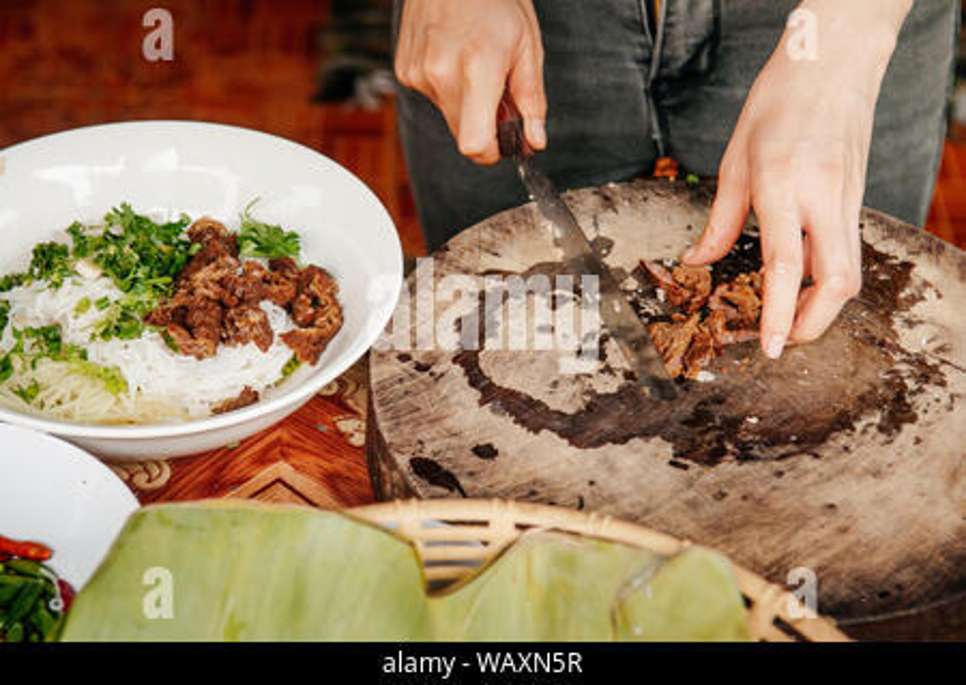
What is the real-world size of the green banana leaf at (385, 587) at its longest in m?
Roughly 0.329 m.
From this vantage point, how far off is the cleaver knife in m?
Approximately 0.960 m.
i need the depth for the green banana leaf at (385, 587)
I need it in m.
It's roughly 0.716 m from the lens.
